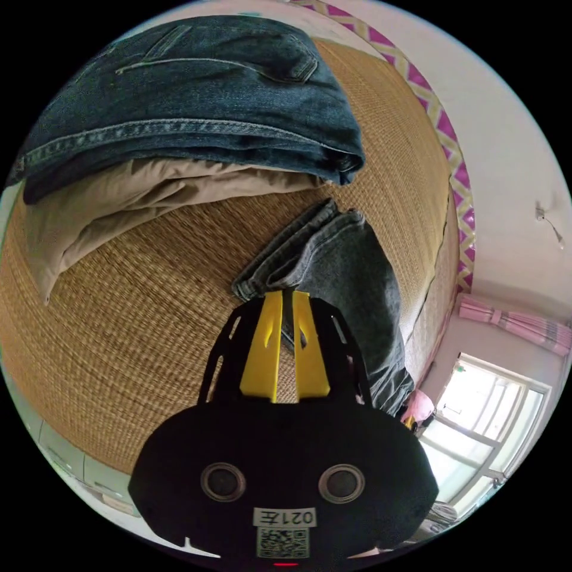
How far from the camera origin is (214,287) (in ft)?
0.668

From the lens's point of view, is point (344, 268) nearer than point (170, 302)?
No

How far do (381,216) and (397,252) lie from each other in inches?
5.39

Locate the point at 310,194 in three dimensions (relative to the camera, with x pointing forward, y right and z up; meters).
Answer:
(0.244, 0.037, 0.156)

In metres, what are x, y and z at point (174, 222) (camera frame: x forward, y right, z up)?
(0.163, -0.133, 0.081)

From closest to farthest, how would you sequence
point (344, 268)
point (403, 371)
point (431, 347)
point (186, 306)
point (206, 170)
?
1. point (206, 170)
2. point (186, 306)
3. point (344, 268)
4. point (403, 371)
5. point (431, 347)

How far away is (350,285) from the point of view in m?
0.294

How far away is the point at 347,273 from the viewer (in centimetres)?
28.7

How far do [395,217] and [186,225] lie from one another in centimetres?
49.4

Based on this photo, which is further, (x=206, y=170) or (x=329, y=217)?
(x=329, y=217)

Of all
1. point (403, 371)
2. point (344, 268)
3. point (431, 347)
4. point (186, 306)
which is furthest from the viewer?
point (431, 347)

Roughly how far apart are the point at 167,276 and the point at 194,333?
3.25 inches

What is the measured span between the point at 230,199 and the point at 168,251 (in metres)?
0.100

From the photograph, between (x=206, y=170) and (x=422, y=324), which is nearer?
(x=206, y=170)

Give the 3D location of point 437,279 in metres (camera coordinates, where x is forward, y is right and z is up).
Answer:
(0.760, 0.884, 0.074)

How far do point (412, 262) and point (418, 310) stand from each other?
28.4 centimetres

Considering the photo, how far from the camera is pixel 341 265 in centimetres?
27.8

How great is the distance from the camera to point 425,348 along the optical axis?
0.973 m

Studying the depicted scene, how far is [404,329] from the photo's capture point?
57.4 cm

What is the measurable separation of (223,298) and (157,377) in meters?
0.157

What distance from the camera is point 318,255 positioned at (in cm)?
25.1

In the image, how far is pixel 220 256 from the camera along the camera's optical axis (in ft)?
0.654

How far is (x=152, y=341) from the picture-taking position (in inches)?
6.77
